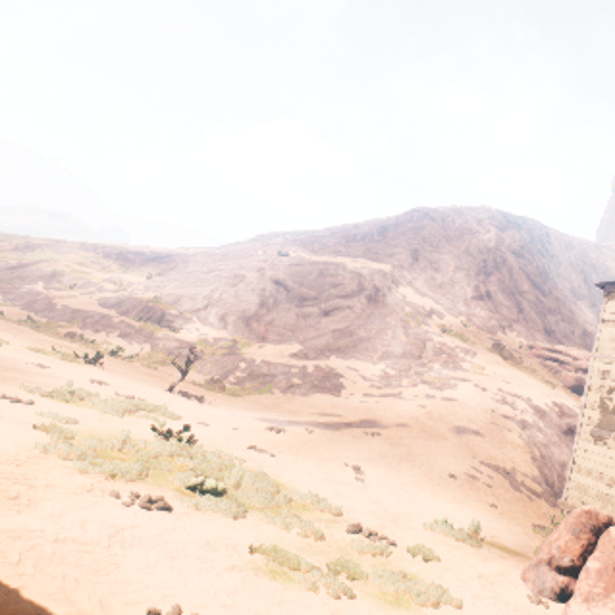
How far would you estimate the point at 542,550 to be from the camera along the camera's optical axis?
37.2 ft

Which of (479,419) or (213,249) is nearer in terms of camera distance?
(479,419)

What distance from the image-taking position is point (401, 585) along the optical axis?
892 centimetres

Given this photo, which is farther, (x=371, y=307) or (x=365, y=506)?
(x=371, y=307)

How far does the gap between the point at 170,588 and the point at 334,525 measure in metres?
5.09

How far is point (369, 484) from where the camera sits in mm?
17120

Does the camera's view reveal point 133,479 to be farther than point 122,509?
Yes

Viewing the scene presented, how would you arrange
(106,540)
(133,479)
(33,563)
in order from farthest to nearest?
(133,479), (106,540), (33,563)

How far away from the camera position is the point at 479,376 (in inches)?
1302

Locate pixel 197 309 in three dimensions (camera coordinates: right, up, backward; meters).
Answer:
(-7.14, 0.24, -43.65)

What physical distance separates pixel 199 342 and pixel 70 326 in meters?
7.76

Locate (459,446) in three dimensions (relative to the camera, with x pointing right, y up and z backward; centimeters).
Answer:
(594, -511, -2385)

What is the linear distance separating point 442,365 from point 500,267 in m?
25.0

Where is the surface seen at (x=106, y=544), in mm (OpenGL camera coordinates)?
(-2164, -2566, -7725)

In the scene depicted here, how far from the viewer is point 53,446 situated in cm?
1086

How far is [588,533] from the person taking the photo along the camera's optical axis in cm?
1099

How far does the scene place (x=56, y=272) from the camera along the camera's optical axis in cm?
5076

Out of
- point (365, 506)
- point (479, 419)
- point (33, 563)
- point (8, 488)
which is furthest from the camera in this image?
point (479, 419)

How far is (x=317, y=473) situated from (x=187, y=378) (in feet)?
55.3

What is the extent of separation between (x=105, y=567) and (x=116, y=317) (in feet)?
112

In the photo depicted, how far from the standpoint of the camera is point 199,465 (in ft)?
42.3

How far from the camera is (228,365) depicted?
34.9m

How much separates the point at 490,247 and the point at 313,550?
52.2 m
